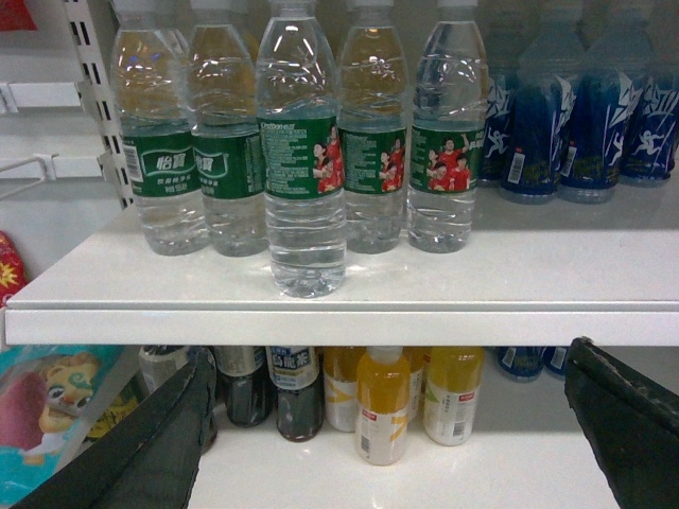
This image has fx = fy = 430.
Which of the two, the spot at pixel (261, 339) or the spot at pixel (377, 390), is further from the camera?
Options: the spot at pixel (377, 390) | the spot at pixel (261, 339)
the spot at pixel (377, 390)
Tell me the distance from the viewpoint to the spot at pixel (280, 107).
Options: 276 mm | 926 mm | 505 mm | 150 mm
276 mm
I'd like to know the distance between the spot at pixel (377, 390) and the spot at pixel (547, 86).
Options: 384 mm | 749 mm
384 mm
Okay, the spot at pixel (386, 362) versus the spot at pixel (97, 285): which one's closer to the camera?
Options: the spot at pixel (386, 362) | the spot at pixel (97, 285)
the spot at pixel (97, 285)
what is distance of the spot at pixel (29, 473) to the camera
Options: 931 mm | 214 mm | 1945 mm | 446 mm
446 mm
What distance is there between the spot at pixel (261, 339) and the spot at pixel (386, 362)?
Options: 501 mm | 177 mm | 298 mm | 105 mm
177 mm
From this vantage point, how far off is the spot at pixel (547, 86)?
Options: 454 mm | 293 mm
454 mm
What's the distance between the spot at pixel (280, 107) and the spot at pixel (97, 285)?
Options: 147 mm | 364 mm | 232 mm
232 mm
